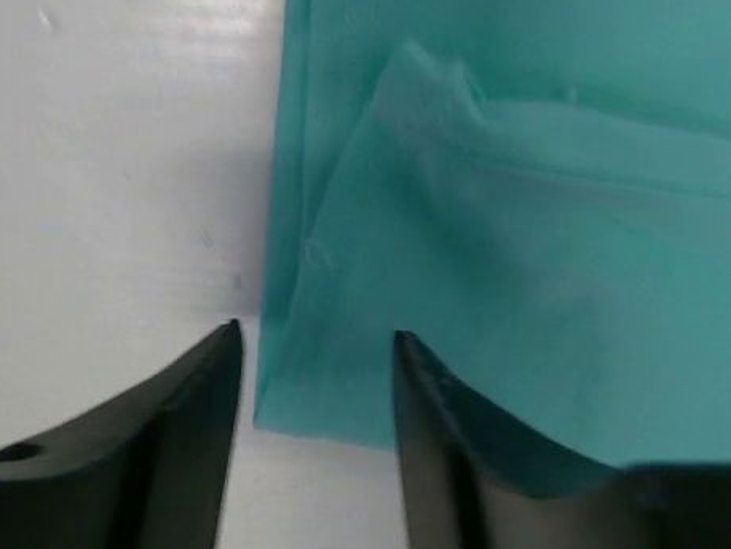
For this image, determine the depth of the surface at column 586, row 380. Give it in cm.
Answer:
Roughly 18.6cm.
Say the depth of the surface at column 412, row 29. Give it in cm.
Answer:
Somewhere near 15.0cm.
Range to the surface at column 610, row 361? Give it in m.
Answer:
Somewhere near 0.184m.
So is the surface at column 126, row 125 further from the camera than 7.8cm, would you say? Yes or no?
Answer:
yes
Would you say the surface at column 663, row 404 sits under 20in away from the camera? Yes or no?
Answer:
yes
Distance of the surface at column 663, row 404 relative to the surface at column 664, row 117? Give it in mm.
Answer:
My estimate is 86mm.
